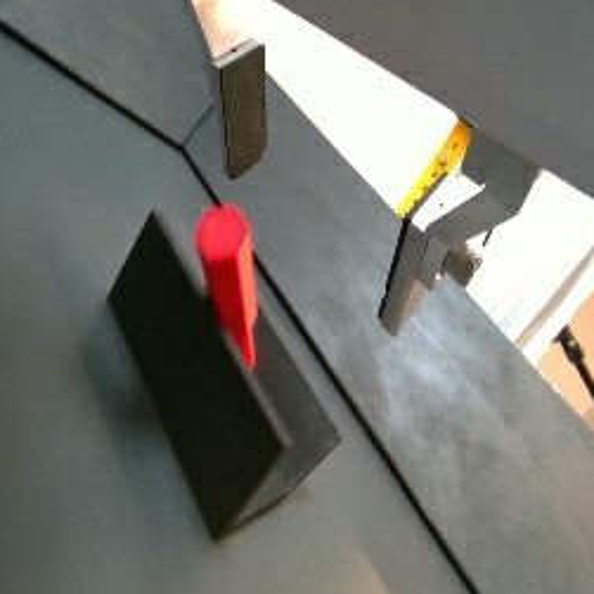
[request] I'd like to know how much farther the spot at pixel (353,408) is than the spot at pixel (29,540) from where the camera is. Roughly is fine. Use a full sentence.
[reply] Depth-wise, the spot at pixel (353,408) exceeds the spot at pixel (29,540) by 11 inches.
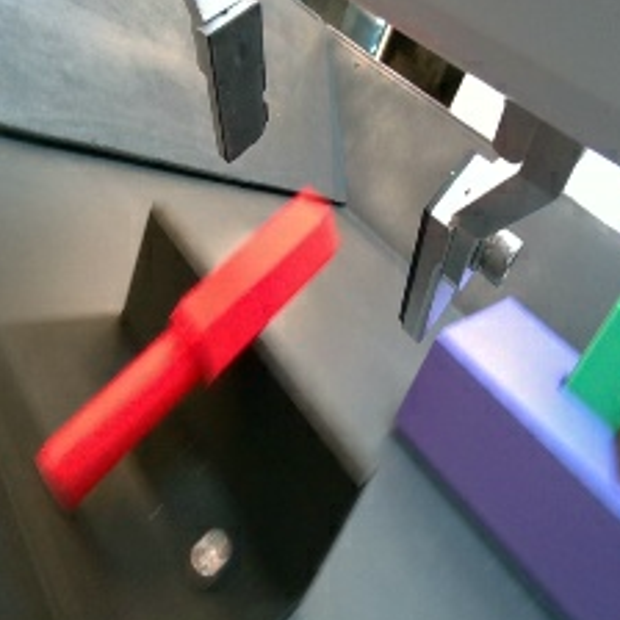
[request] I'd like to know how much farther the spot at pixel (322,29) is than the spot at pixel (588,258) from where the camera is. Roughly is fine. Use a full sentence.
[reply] Depth-wise, the spot at pixel (322,29) exceeds the spot at pixel (588,258) by 6 inches.
